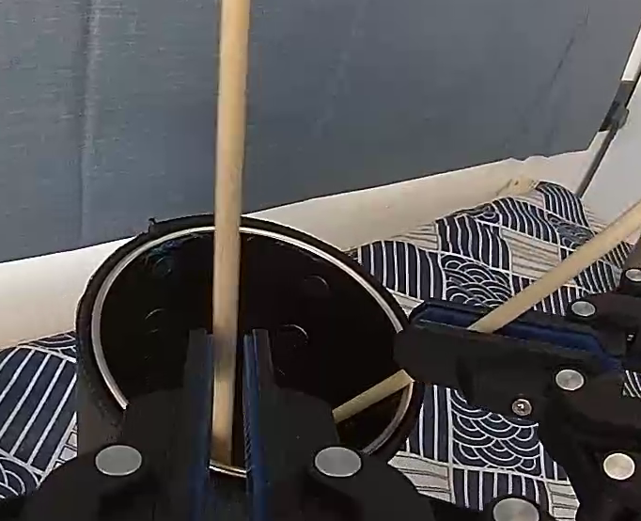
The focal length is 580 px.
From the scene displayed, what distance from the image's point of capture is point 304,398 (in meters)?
0.098

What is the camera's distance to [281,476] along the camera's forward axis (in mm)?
80

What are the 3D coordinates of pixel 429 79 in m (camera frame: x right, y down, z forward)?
(0.098, -0.154, 0.480)

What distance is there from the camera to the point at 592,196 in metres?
0.932

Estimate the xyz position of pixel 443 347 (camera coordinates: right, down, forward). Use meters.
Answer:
(0.032, 0.022, 0.146)

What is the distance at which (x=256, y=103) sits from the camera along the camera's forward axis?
37.9 cm

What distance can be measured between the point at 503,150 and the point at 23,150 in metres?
0.541

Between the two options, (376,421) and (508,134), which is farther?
(508,134)

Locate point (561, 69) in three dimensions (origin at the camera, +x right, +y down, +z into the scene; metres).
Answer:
(0.297, -0.218, 0.626)

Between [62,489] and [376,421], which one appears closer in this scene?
[62,489]

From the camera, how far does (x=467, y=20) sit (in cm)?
45.7

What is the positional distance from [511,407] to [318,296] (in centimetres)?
9.4

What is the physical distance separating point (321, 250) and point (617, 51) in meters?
0.715

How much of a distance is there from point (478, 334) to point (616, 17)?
27.19 inches

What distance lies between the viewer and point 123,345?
17.0 centimetres

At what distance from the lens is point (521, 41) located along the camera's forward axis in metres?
0.531

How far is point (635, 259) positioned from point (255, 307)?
0.461 meters

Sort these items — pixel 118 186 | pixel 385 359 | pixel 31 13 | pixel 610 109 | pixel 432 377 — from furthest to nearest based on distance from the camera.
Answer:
pixel 610 109 > pixel 118 186 > pixel 31 13 > pixel 385 359 > pixel 432 377

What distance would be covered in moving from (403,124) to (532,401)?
40.3cm

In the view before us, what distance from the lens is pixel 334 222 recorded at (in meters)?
0.504

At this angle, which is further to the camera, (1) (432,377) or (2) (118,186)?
(2) (118,186)

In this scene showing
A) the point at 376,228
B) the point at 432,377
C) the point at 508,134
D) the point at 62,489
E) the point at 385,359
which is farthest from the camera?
the point at 508,134

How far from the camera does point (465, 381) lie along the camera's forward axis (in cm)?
14.1
